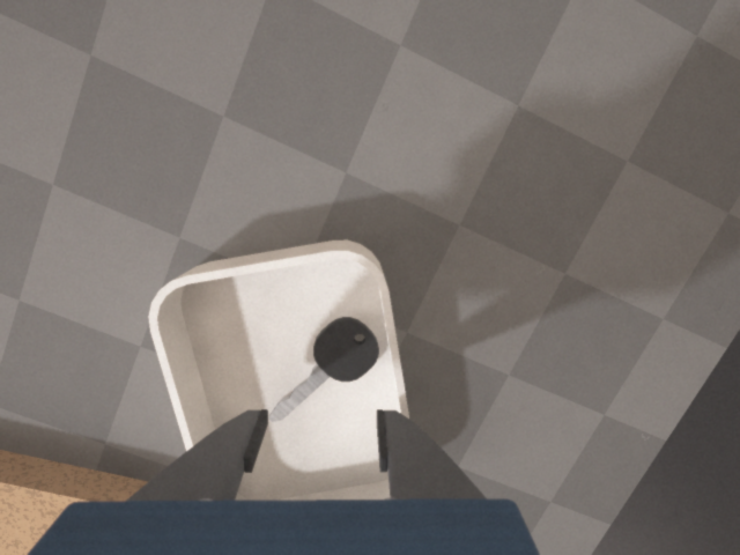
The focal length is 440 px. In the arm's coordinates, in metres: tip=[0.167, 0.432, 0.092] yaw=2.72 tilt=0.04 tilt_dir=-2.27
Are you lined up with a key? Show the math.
Key: at (333, 361)
Going straight down, the gripper lands at: (325, 390)
Gap right in the image ≈ 0.003 m
Gap up in the image ≈ 0.013 m
Image right, in the arm's axes = (cos(yaw), sin(yaw)) = (cos(2.72), sin(2.72)) = (-0.912, 0.409)
Image up, in the arm's axes = (-sin(yaw), cos(yaw)) = (-0.409, -0.912)
Move = gap right · image right + gap up · image up = 0.003 · (-0.912, 0.409) + 0.013 · (-0.409, -0.912) = (-0.008, -0.011) m
Goal = tip + move = (0.167, 0.432) + (-0.008, -0.011) = (0.159, 0.421) m
Length of the move = √((-0.008)² + (-0.011)²) = 0.014 m
Lined up (within 0.02 m)? 0.014 < 0.02, so yes
